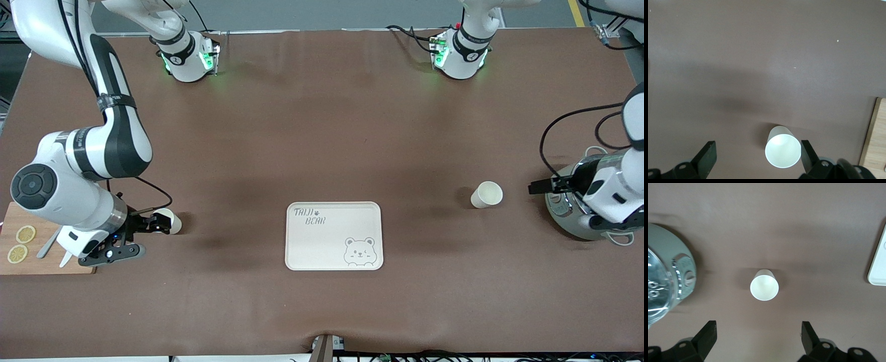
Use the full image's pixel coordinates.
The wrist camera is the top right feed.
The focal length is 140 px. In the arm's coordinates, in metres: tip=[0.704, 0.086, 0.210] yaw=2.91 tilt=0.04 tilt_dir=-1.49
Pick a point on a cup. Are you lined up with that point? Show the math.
Cup: pixel (782, 147)
Spot straight below the gripper: (763, 106)
Gap right in the image ≈ 0.048 m
Gap up in the image ≈ -0.104 m
Image right, in the arm's axes = (cos(yaw), sin(yaw)) = (cos(2.91), sin(2.91)) = (-0.973, 0.230)
Image up, in the arm's axes = (-sin(yaw), cos(yaw)) = (-0.230, -0.973)
Move = gap right × image right + gap up × image up = 0.048 × (-0.973, 0.230) + (-0.104) × (-0.230, -0.973) = (-0.023, 0.112) m
New position = tip + move = (0.704, 0.086) + (-0.023, 0.112) = (0.681, 0.198) m
Length of the move = √((-0.023)² + 0.112²) = 0.114 m
Lined up (within 0.02 m)? 0.114 ≥ 0.02, so no
